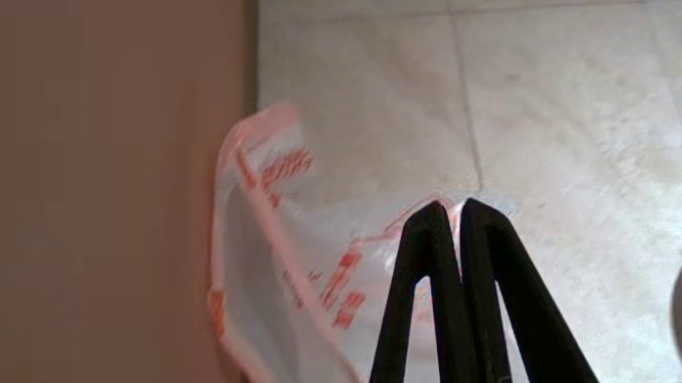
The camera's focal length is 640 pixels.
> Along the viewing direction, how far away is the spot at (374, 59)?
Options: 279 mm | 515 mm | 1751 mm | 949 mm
949 mm
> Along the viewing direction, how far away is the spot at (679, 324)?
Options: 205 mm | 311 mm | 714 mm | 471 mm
714 mm
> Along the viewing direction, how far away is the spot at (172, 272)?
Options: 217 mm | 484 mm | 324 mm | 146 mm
484 mm
